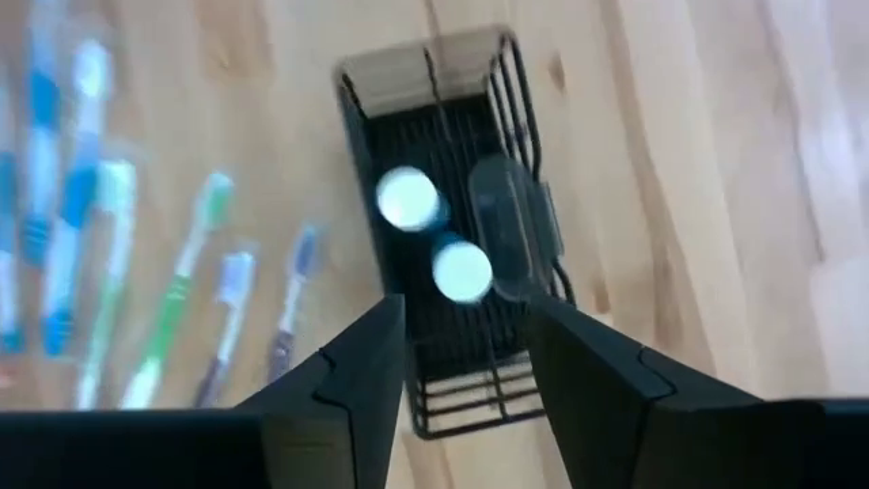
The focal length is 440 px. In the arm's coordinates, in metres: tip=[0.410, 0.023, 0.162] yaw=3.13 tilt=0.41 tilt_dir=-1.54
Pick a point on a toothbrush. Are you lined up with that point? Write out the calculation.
Toothbrush: at (212, 203)
Where the gripper would land: (465, 301)
Error right in the picture ≈ -0.146 m
Error up in the picture ≈ 0.049 m
Picture right, in the arm's axes = (cos(yaw), sin(yaw)) = (cos(3.13), sin(3.13)) = (-1.000, 0.012)
Picture up, in the arm's axes = (-sin(yaw), cos(yaw)) = (-0.012, -1.000)
Move = error right × picture right + error up × picture up = -0.146 × (-1.000, 0.012) + 0.049 × (-0.012, -1.000) = (0.145, -0.051) m
Target = tip + move = (0.410, 0.023) + (0.145, -0.051) = (0.555, -0.028) m
Distance to move = √(0.145² + (-0.051)²) = 0.154 m
Lined up (within 0.02 m)? 0.154 ≥ 0.02, so no
